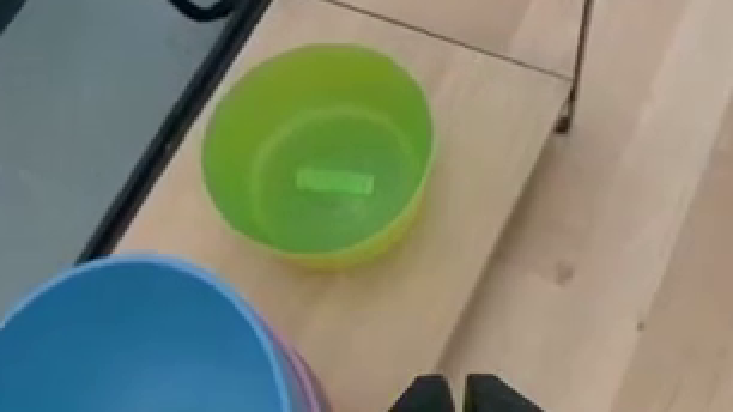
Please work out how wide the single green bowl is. 117 mm
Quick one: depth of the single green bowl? 441 mm
